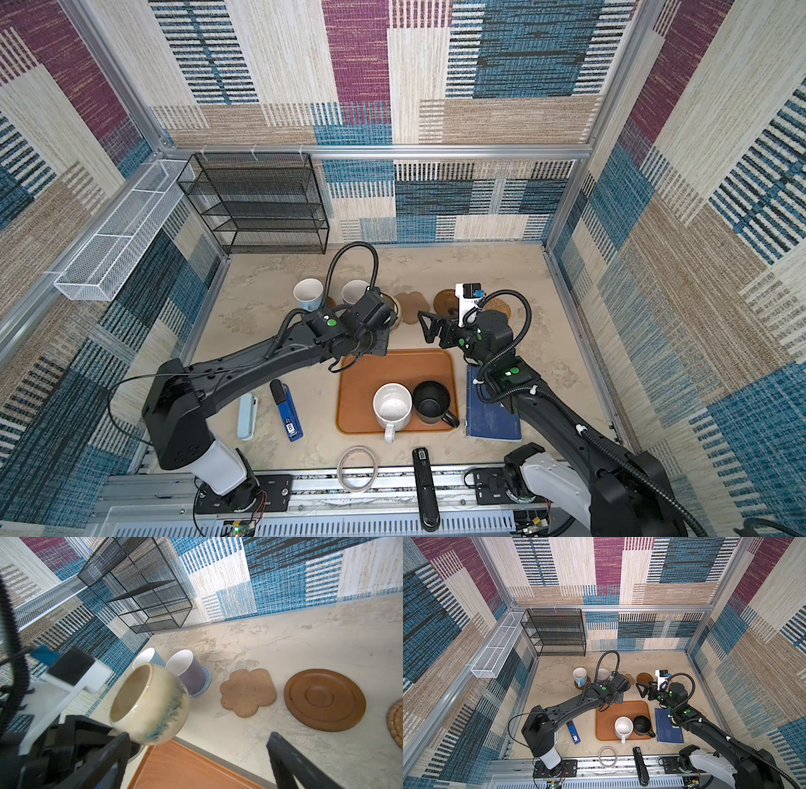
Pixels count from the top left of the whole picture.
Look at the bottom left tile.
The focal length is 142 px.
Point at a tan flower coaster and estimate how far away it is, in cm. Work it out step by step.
Pixel: (247, 692)
Edges: (220, 701), (273, 683)
Size in pixels = √((273 − 220)² + (701 − 683)²) = 56 px
True size ≈ 12.2 cm
Distance = focal length × true size ÷ size in pixels = 142 × 12.2 ÷ 56 = 30.9 cm
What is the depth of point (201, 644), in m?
0.534
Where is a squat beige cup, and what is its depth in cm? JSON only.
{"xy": [150, 703], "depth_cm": 16.2}
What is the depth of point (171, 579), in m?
0.518
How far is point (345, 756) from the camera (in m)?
0.199
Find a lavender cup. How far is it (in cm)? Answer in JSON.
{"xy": [191, 671], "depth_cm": 34.8}
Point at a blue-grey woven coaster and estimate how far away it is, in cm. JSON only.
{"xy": [207, 676], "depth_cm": 41.6}
